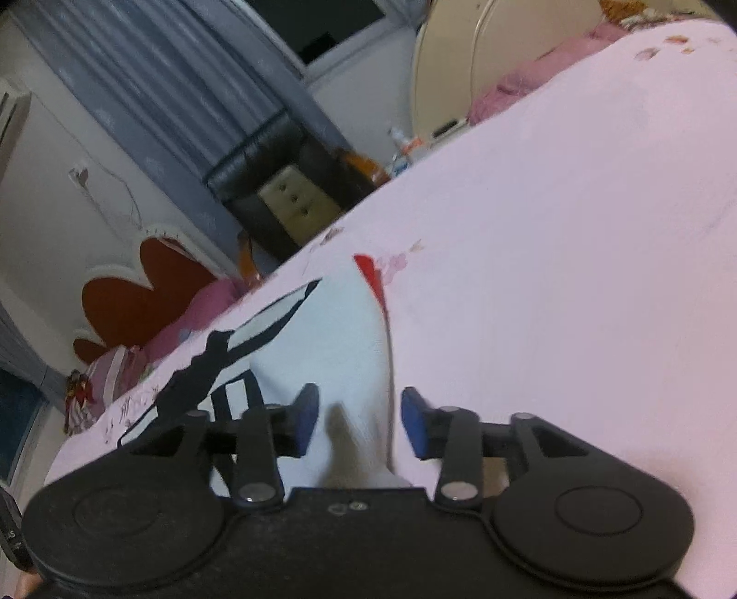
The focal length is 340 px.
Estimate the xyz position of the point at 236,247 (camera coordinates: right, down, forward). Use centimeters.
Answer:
(-56.9, -30.4, 146.6)

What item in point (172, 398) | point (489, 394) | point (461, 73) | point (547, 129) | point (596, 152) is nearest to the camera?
point (489, 394)

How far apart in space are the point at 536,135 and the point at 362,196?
106.8 centimetres

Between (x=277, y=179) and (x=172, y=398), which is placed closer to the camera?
(x=172, y=398)

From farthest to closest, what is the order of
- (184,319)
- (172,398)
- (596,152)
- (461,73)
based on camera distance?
(184,319), (461,73), (172,398), (596,152)

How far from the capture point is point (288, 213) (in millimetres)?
1222

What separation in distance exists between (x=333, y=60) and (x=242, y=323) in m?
1.359

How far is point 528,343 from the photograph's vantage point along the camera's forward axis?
0.147 m

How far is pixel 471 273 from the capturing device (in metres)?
0.201

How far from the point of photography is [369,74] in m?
1.199

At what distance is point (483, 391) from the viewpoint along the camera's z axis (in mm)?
148

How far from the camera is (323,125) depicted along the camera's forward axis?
1.171m

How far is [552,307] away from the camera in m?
0.149

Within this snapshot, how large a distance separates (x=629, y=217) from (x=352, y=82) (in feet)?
4.709

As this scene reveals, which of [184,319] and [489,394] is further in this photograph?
[184,319]

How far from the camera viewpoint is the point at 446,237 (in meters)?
0.238

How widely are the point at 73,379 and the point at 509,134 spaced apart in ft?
7.390

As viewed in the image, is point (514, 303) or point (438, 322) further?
point (438, 322)

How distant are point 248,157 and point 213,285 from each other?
27.71 inches

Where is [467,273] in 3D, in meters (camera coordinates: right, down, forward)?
(0.066, -0.025, 0.203)

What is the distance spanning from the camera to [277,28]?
1.038 m

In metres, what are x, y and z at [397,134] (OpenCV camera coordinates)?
(0.158, -0.772, 1.316)

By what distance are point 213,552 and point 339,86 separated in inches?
61.12
